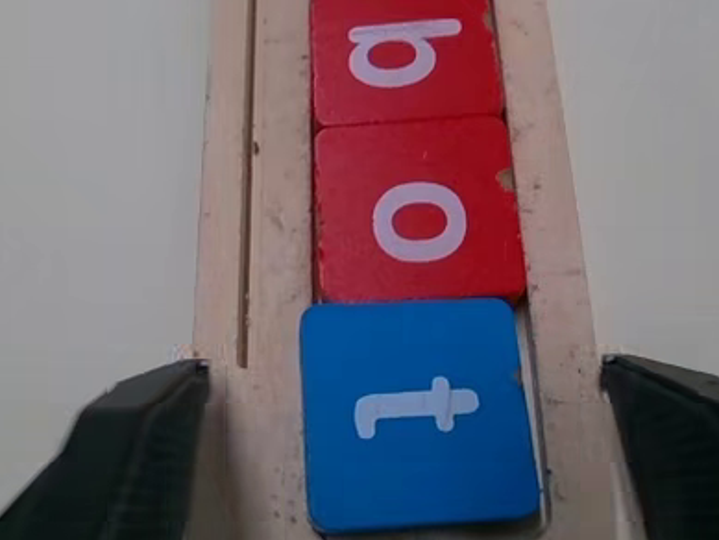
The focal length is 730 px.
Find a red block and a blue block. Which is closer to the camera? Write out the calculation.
Red block: pixel (403, 41), depth: about 11.6 cm
Blue block: pixel (414, 415), depth: about 9.3 cm
Depths: 9.3 < 11.6
Answer: blue block
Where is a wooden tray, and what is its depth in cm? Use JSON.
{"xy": [252, 535], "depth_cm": 9.8}
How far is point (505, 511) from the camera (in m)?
0.089
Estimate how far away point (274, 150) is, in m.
0.120
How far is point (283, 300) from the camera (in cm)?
11.1
